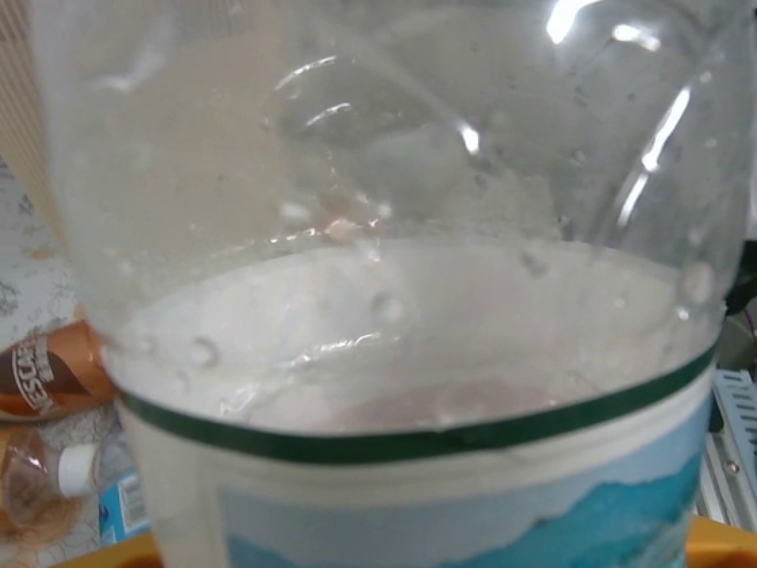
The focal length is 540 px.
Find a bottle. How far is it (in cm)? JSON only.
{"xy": [52, 374], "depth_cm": 33.6}
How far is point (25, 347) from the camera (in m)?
0.340
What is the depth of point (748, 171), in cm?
35.1
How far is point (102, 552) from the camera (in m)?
0.074
